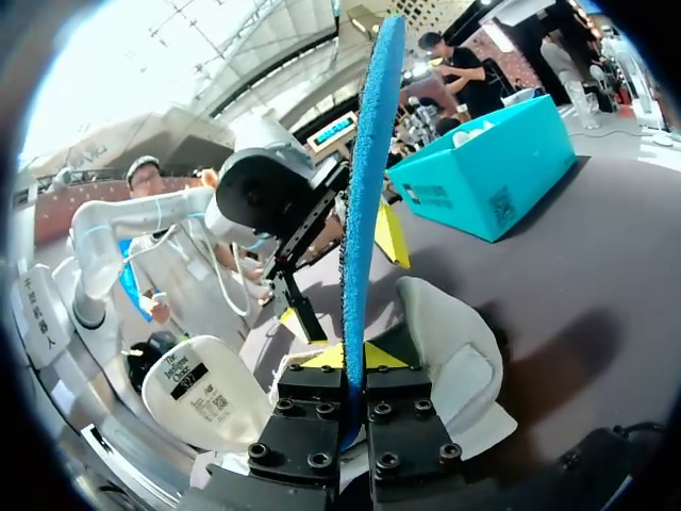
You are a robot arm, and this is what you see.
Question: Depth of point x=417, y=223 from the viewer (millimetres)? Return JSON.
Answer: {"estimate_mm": 533}

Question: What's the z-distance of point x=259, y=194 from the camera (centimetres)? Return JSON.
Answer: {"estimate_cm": 17.2}

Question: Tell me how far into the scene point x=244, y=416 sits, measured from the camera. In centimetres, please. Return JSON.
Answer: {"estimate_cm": 11.7}

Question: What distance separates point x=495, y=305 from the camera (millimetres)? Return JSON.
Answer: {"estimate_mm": 196}

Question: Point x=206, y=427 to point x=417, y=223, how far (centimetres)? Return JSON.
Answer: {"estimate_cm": 54.8}

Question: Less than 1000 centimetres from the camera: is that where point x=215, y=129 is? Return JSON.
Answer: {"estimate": true}

